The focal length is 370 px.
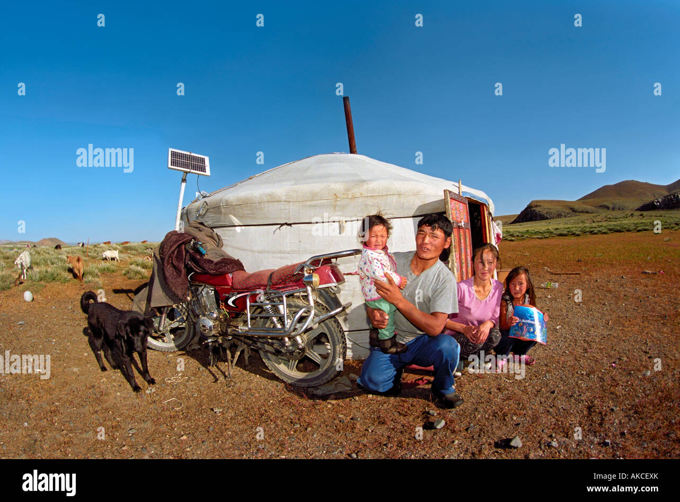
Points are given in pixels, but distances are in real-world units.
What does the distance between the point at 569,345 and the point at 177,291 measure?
4.45 metres

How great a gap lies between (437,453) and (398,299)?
1.01 metres

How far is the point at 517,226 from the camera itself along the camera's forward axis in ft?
159

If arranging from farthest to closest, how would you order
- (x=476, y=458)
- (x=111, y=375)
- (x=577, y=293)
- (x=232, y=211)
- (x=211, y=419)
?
(x=577, y=293) → (x=232, y=211) → (x=111, y=375) → (x=211, y=419) → (x=476, y=458)

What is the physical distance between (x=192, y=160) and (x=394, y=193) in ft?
9.48

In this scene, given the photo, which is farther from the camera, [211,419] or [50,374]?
[50,374]

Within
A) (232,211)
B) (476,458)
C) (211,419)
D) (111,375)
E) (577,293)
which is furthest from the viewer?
(577,293)

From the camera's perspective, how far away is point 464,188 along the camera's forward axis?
5772 mm

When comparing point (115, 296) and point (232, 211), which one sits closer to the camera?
point (232, 211)

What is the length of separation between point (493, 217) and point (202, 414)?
5.94 m

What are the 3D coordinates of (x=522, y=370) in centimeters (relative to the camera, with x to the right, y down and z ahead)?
(179, 118, 363)

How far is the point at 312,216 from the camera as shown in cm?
448

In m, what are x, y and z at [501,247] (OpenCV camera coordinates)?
(9.83, -0.24, 22.60)

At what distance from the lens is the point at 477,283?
3414 mm

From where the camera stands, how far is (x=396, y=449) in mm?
2460

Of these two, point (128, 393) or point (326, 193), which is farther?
point (326, 193)

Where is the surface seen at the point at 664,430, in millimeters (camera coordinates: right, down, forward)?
(2157, 1194, 2454)

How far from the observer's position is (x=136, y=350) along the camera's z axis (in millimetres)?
3465

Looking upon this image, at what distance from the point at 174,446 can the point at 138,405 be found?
89 centimetres

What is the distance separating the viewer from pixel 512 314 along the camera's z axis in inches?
138

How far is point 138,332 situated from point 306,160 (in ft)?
13.4

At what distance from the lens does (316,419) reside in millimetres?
2927
